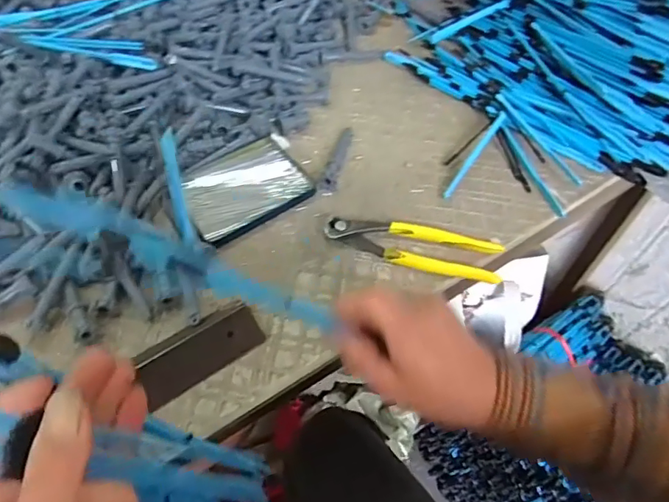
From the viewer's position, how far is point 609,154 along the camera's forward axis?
0.522 metres

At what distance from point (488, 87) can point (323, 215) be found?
0.848ft

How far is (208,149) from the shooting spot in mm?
536

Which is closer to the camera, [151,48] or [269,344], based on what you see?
[269,344]

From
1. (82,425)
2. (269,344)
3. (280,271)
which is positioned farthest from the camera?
(280,271)

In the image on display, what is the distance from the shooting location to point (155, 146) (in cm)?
51.8

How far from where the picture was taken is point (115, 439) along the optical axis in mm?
265

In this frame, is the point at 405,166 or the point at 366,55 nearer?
the point at 405,166

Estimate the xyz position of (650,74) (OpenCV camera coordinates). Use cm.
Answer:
(32.6, -18.1, 51.3)

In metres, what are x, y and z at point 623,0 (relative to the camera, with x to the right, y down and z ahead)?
(0.315, -0.272, 0.543)

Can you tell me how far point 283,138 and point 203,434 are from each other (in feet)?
1.068

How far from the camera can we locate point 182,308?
0.432m

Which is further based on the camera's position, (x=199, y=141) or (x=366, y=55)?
(x=366, y=55)

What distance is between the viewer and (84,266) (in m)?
0.434

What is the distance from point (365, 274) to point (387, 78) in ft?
0.979

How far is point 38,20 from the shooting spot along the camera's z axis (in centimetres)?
59.4

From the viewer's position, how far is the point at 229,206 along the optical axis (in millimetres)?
499

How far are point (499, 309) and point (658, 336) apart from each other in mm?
268

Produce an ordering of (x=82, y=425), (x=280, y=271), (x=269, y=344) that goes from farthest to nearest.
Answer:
(x=280, y=271)
(x=269, y=344)
(x=82, y=425)

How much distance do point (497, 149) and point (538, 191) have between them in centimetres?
7.2

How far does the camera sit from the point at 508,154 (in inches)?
21.84

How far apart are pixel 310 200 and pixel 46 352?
0.885 feet

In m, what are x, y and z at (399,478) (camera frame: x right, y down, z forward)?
(0.074, 0.261, 0.573)
